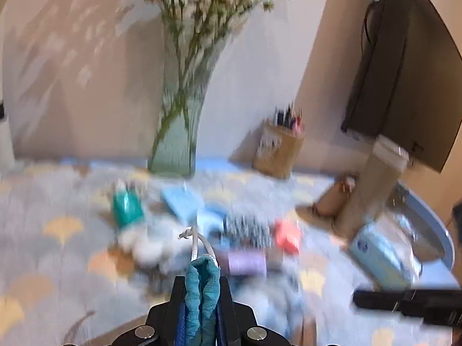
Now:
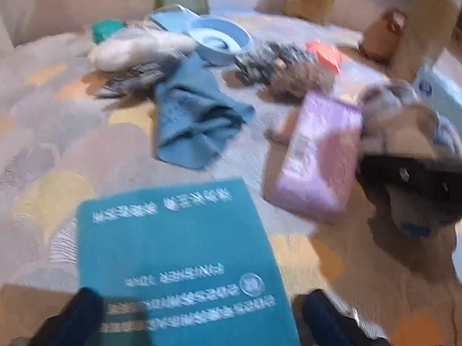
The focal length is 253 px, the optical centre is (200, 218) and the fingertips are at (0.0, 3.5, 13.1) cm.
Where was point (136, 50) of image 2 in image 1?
[167, 255]
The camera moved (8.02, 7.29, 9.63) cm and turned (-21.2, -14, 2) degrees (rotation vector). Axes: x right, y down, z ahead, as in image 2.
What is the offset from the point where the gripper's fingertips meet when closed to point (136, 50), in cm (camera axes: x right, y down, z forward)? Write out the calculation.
Same point in image 1: (167, 255)
Lens distortion: too large to triangulate
Depth by eye ~ 16.3 cm
Right of the camera ~ -5.0 cm
Down from the camera ~ -13.2 cm
From the fingertips = (right, down, depth) - fingertips = (-5.0, -13.2, 16.3) - (0.0, 3.5, 13.1) = (-5.0, -16.7, 3.2) cm
Between the fingers? no
